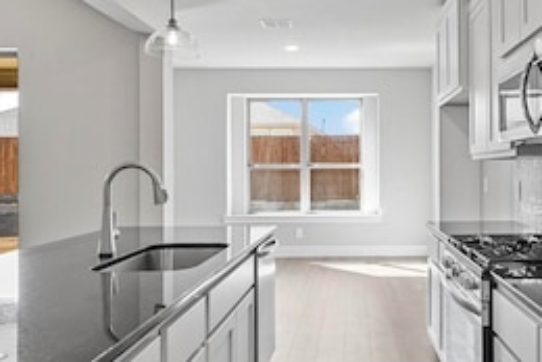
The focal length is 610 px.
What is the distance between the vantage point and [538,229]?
11.3ft

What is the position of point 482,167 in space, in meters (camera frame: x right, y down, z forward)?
(2.03, -0.13, 5.58)

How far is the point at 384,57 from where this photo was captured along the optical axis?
7.27 metres

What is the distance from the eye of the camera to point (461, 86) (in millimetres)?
3957

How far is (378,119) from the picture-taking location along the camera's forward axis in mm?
8036

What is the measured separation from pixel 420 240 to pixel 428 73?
7.33 ft

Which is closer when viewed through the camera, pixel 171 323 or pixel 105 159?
pixel 171 323

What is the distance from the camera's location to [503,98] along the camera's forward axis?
108 inches

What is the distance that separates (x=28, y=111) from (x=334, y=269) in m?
3.71

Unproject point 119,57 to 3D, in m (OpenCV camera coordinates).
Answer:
(-1.21, -1.03, 5.28)

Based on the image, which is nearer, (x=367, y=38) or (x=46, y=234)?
(x=46, y=234)

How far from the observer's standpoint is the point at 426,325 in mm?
4569

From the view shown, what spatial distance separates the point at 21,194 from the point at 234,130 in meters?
3.48

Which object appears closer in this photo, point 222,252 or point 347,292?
point 222,252

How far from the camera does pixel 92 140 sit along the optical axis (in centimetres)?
529

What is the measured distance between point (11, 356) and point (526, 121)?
74.3 inches

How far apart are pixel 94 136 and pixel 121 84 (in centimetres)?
48

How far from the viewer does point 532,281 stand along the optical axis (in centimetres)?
181

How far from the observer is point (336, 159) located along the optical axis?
27.3 feet

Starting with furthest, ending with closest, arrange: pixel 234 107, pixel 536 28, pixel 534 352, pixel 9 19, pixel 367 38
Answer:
1. pixel 234 107
2. pixel 367 38
3. pixel 9 19
4. pixel 536 28
5. pixel 534 352

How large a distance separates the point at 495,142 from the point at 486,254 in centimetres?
102

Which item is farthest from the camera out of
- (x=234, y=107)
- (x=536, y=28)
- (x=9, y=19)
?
(x=234, y=107)

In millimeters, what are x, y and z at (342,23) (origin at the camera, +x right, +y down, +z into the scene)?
(704, -1484, 5708)
